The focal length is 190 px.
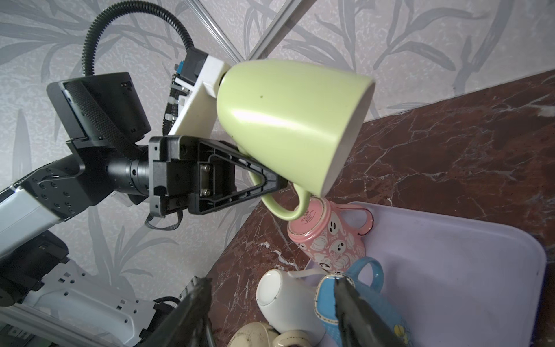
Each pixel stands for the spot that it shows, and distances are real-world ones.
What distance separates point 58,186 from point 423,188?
1.683ft

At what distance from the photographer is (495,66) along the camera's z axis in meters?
0.390

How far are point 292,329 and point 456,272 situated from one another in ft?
0.735

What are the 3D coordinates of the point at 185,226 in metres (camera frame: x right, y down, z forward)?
(-0.324, 0.184, 0.750)

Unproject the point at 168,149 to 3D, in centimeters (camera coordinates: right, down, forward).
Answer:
(-8.4, -2.0, 16.2)

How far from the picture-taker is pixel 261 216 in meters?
0.704

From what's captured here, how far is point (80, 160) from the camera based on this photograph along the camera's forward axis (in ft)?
0.670

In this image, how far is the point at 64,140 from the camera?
23.30 inches

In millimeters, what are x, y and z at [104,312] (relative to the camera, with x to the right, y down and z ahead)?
(-302, 235, 356)

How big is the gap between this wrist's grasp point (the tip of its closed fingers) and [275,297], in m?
0.215

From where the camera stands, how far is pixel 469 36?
385 millimetres

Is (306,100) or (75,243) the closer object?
(306,100)

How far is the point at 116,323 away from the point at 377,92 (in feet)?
2.641

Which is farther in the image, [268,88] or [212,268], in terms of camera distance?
[212,268]

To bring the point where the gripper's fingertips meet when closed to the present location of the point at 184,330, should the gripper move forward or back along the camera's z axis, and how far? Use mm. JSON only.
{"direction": "back", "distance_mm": 29}

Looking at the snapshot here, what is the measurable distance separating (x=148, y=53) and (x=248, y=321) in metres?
0.844

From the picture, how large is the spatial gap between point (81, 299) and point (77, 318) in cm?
3.6

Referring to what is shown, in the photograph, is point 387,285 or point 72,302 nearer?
point 387,285

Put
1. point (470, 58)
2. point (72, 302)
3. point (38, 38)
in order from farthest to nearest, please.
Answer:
point (38, 38)
point (470, 58)
point (72, 302)

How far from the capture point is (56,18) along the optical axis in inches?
22.89

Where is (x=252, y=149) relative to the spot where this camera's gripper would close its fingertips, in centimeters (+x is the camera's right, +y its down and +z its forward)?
(-1.2, -6.9, 5.5)

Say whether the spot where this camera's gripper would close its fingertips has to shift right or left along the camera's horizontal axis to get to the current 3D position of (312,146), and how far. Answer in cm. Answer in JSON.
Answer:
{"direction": "right", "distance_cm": 2.6}

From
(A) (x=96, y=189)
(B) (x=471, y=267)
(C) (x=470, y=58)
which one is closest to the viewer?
(A) (x=96, y=189)

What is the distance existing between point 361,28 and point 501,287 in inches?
21.07

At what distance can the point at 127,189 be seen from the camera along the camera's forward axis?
22.0cm

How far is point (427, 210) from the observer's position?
317 mm

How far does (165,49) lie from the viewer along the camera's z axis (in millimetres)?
717
